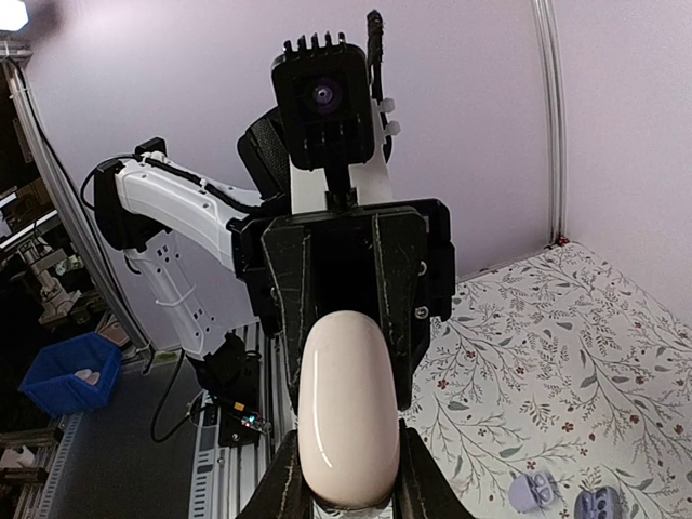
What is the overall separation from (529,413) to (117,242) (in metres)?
0.59

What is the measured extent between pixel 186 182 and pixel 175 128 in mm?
314

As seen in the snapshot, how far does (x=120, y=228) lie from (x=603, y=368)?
704 millimetres

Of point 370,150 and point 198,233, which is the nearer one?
point 370,150

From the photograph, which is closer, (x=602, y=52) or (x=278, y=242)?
(x=278, y=242)

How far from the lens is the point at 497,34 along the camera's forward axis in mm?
590

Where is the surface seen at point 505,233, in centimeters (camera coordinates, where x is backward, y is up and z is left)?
(-80.7, 5.7, -36.9)

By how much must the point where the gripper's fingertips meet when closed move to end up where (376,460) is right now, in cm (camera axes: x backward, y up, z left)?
(2.8, 1.2, -0.4)

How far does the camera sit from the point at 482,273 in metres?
0.78

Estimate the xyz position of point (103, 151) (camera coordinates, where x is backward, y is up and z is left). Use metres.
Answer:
(-0.563, 0.196, 0.454)

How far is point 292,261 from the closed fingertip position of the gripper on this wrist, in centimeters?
7.2

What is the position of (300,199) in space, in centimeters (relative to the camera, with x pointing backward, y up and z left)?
(-17.8, 2.8, 2.3)

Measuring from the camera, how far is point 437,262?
0.17 metres

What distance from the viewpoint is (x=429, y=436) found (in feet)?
1.53

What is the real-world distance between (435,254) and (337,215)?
0.164ft

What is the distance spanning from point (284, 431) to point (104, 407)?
0.45 meters

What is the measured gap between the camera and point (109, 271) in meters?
0.66

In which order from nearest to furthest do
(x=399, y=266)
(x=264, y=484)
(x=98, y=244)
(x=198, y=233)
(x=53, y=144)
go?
(x=264, y=484) < (x=399, y=266) < (x=198, y=233) < (x=53, y=144) < (x=98, y=244)

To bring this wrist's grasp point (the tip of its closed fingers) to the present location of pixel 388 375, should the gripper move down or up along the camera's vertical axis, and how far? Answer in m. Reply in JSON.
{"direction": "up", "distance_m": 0.025}

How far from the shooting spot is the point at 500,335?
0.60 metres

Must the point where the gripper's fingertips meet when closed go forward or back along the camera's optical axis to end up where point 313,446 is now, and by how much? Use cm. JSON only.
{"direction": "back", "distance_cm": 2.4}

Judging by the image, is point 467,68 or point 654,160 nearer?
point 654,160

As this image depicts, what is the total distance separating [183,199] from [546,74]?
0.74m

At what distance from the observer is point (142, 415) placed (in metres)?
0.61

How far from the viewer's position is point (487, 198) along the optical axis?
756 millimetres

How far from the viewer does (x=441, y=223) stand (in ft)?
0.57

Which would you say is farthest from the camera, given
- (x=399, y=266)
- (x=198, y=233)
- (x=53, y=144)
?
(x=53, y=144)
